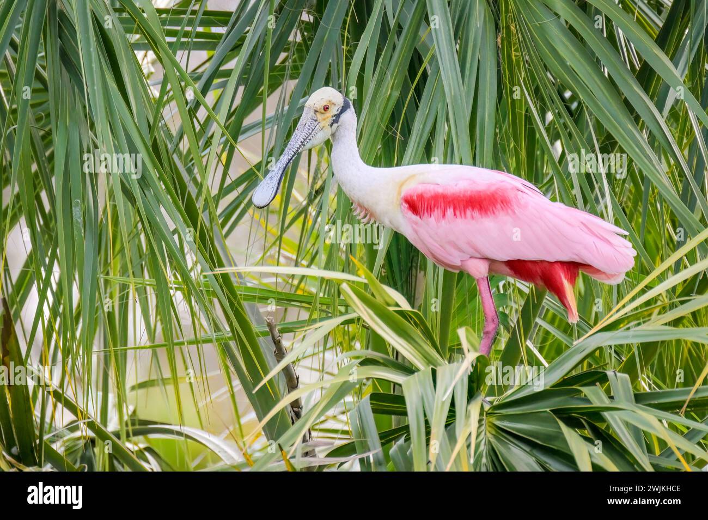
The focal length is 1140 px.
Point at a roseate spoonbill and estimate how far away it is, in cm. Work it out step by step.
Location: (462, 214)
Endpoints: (290, 141), (621, 279)
Size in the image = √((621 - 290)² + (279 - 141)²) = 359 px
Actual size ≈ 52.5 cm
Depth = focal length × actual size / size in the image = 1140 × 52.5 / 359 = 166.7 cm
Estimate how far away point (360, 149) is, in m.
1.687
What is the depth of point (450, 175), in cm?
166.1
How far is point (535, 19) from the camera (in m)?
1.673
